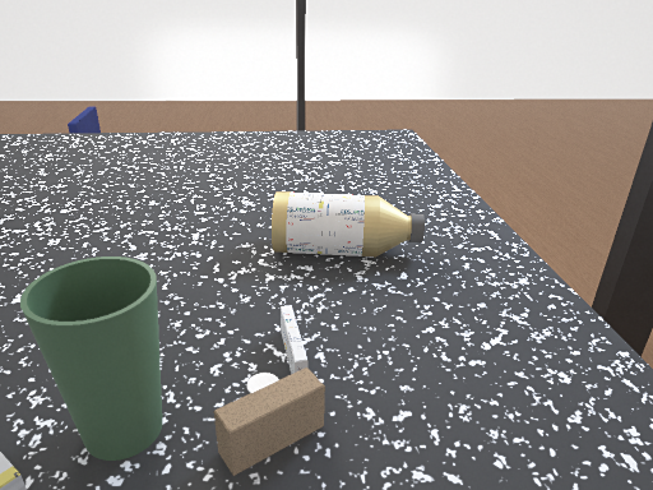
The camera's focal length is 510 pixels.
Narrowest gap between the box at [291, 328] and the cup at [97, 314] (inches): 3.5 inches
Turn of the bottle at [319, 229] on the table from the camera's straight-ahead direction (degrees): 87°
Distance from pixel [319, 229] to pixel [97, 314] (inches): 9.4 inches
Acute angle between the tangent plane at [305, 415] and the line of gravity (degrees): 0°
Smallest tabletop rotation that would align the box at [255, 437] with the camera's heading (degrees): 53°
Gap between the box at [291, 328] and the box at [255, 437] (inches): 0.7 inches
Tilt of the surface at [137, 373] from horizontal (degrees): 85°
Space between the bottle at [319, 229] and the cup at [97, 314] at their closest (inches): 8.0 inches
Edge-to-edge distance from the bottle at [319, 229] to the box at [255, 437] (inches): 7.6 inches
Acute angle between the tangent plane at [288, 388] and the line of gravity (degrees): 90°
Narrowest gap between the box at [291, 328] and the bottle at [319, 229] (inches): 4.3 inches
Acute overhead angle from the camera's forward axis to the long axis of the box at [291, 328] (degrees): 14°
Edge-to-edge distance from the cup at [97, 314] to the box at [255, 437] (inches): 1.5 inches
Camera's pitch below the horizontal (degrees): 28°
